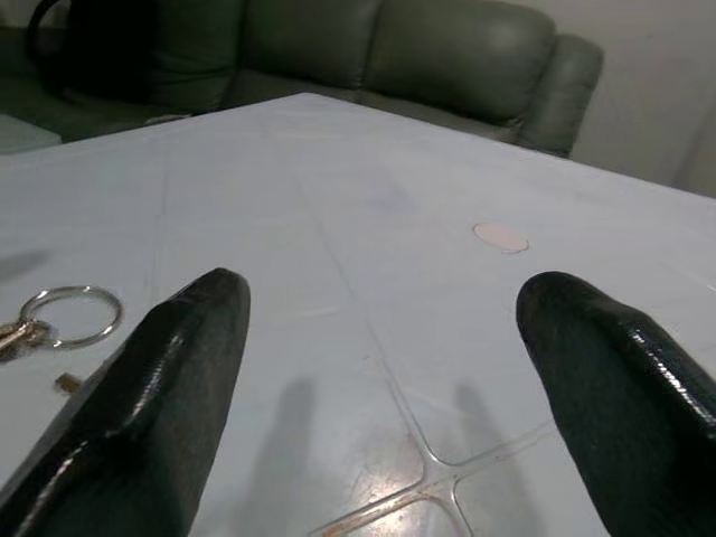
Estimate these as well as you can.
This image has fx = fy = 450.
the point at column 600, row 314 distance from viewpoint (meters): 0.075
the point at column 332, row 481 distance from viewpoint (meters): 0.169
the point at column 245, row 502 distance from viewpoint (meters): 0.156
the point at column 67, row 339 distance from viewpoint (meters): 0.203
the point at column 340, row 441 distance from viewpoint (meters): 0.186
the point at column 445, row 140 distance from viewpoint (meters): 0.712
